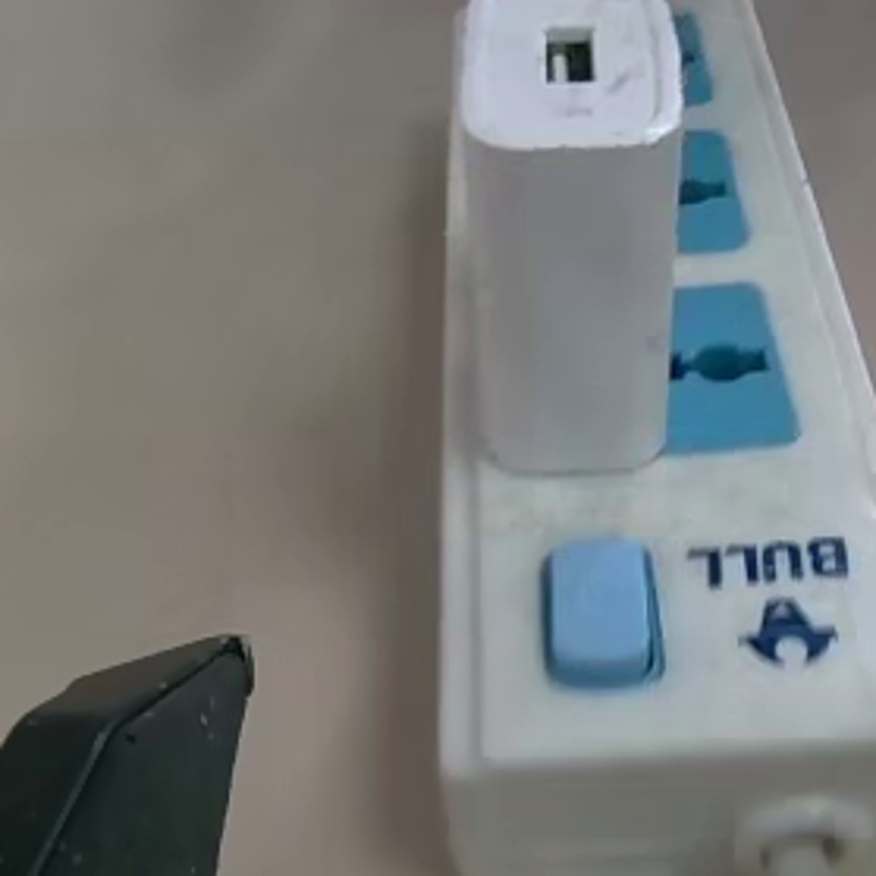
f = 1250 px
camera fixed. does the pale blue switch move left or right to get centred horizontally? -> left
To be horizontally centred in the wrist-camera photo, does the power strip need to move right or left? -> left
